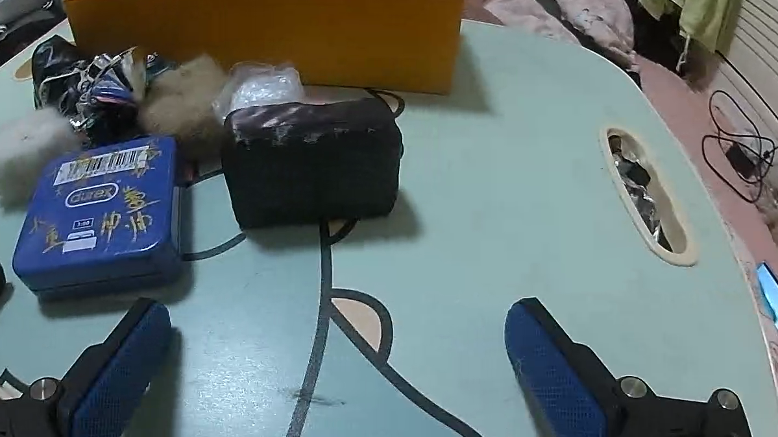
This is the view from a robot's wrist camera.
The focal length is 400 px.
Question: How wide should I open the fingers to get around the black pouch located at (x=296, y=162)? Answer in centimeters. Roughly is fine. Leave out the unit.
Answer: 6

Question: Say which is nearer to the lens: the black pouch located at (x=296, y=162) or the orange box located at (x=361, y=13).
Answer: black pouch

